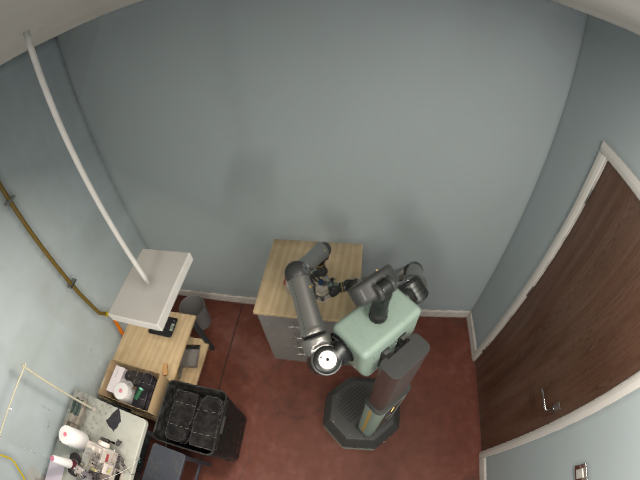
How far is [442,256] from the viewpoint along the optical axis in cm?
218.1

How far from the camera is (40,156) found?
1316 mm

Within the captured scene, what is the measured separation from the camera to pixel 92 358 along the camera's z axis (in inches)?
70.61

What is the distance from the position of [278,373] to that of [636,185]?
2.597 metres

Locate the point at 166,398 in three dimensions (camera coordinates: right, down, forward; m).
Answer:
(-0.991, 1.024, 1.754)

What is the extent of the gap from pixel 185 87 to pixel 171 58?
0.594ft

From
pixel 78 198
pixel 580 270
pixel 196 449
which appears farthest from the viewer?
pixel 196 449

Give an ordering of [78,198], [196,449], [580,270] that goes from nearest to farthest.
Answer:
[580,270], [78,198], [196,449]

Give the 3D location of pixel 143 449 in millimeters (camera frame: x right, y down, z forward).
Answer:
(-1345, 1596, 1845)

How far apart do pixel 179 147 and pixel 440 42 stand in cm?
153.3

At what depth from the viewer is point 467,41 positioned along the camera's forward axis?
3.780 feet

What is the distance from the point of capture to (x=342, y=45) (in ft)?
4.157

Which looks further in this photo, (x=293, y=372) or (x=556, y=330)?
(x=293, y=372)

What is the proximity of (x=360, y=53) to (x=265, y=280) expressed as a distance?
141.2cm

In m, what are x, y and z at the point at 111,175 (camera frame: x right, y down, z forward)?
(-1.511, -0.467, 1.977)

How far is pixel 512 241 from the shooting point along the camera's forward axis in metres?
1.937

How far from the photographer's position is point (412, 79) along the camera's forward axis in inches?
52.73

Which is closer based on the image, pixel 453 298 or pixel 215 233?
pixel 215 233

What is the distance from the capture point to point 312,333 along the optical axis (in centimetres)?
109.6

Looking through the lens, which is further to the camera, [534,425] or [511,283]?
[511,283]

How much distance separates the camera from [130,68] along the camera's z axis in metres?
1.391

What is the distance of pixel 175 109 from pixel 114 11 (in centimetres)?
68.6

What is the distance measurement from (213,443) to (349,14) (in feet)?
7.774
